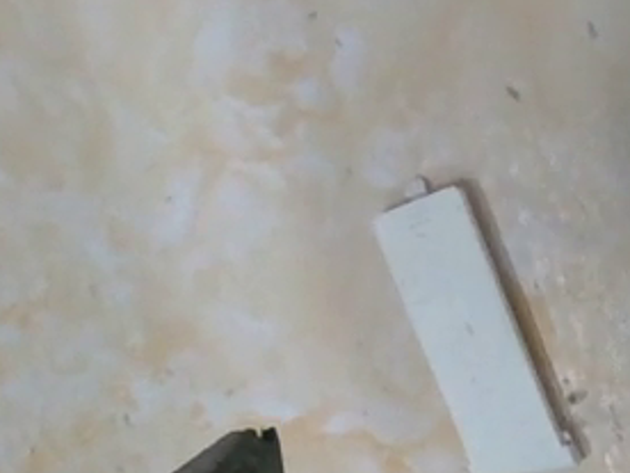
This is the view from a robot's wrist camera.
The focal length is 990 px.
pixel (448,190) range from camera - 19.8 centimetres.
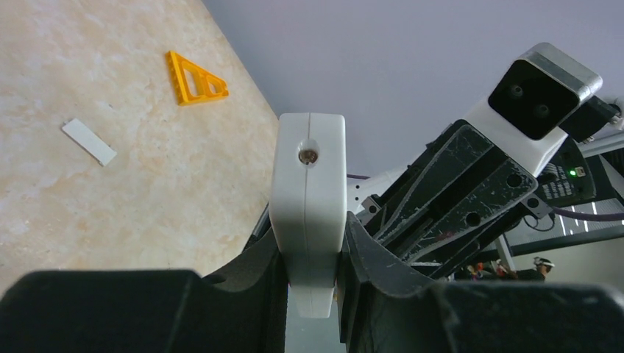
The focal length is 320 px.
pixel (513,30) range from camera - 64.9 centimetres.
